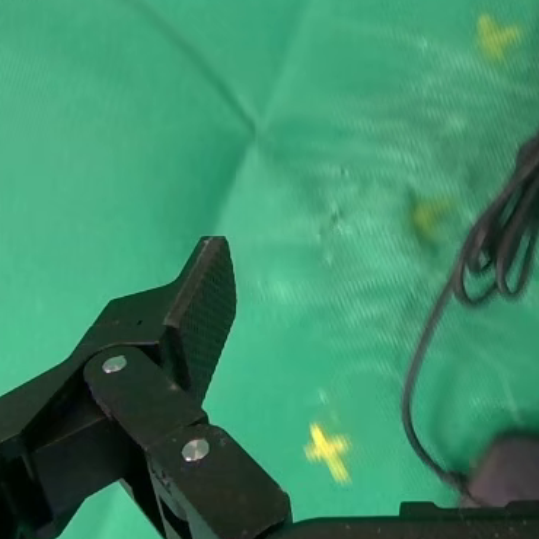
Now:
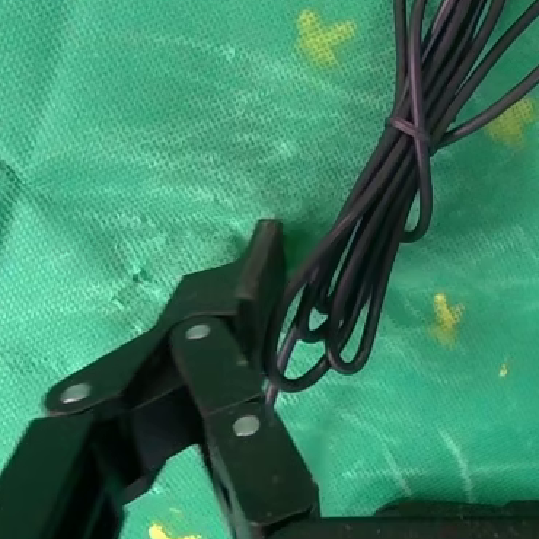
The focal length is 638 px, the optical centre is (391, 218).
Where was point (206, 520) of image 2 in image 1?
[352, 431]
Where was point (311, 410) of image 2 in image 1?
[449, 341]
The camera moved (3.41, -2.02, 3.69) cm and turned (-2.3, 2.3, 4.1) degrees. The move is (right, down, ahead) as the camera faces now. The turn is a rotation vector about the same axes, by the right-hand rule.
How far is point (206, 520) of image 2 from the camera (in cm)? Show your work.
Same point in image 1: (352, 431)
Lens distortion: small
With the camera's turn undone = (352, 431) rotated by (2.3, -2.3, -4.1) degrees = (341, 407)
Shift in x = 341 - 206 = 135 px
Pixels from centre = 341 - 391 = -50 px
Depth = (focal length · move right - pixels from centre · move ahead) / shift = (638 · 3.41 - (-50) · 3.69) / 135 = (2175.58 - (-184.5)) / 135 = 2360.08 / 135 = 17.5 cm
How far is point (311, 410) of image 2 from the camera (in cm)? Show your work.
Same point in image 1: (449, 341)
Lens distortion: small
With the camera's turn undone = (449, 341) rotated by (2.3, -2.3, -4.1) degrees = (431, 311)
Shift in x = 431 - 311 = 120 px
Pixels from centre = 431 - 391 = 40 px
Depth = (focal length · move right - pixels from centre · move ahead) / shift = (638 · 3.41 - 40 · 3.69) / 120 = (2175.58 - 147.6) / 120 = 2027.98 / 120 = 16.9 cm
